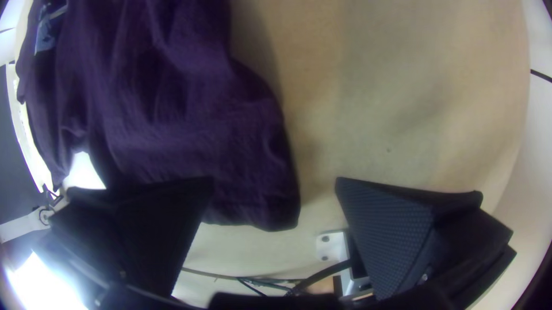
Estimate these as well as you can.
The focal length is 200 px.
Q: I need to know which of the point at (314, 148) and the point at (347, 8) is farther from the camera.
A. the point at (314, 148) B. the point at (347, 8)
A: A
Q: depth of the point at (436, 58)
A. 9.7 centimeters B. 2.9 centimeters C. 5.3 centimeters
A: A
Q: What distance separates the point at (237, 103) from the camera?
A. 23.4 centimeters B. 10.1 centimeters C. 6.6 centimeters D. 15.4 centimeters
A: B
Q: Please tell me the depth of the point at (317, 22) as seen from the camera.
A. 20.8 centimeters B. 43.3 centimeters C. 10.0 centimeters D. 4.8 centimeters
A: C
